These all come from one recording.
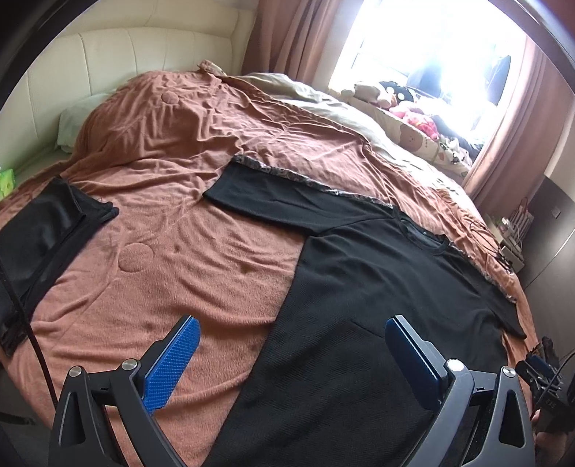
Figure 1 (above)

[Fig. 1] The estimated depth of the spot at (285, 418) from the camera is 6.6 inches.
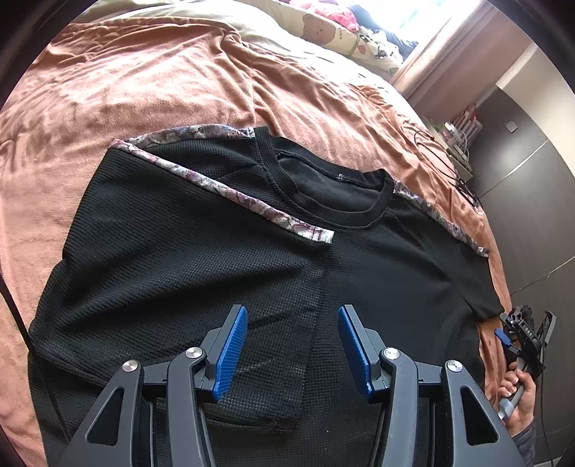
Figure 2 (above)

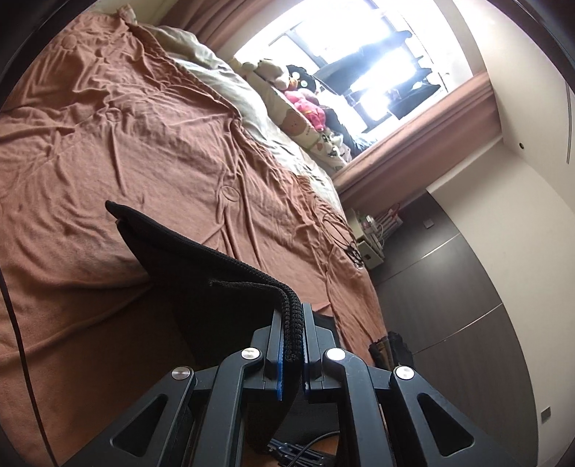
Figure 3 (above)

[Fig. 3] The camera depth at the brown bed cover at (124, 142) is 14.6 inches.
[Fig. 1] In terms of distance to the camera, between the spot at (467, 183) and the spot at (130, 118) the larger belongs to the spot at (467, 183).
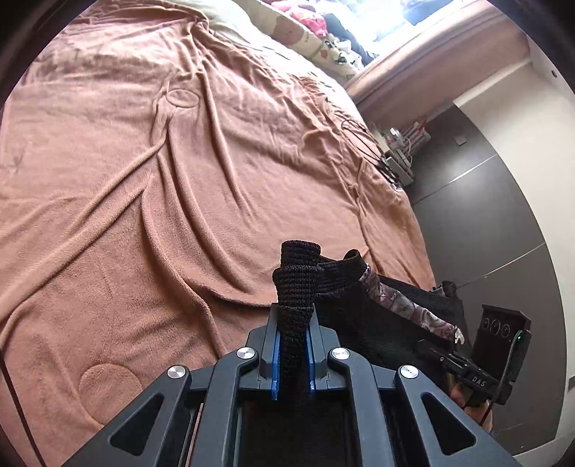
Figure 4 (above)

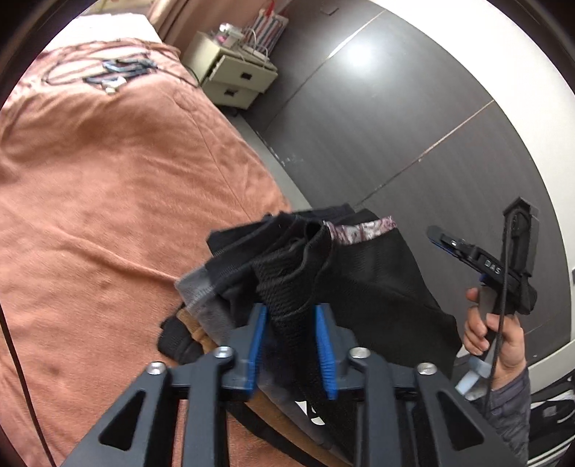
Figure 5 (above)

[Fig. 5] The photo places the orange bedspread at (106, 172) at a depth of 8.2 inches.
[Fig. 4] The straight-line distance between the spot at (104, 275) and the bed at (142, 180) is 4.3 inches.
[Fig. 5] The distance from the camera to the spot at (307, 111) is 44.0 inches.
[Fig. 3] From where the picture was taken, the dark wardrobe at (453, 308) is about 50.3 inches away.
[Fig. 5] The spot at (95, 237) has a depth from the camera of 6.7 inches.
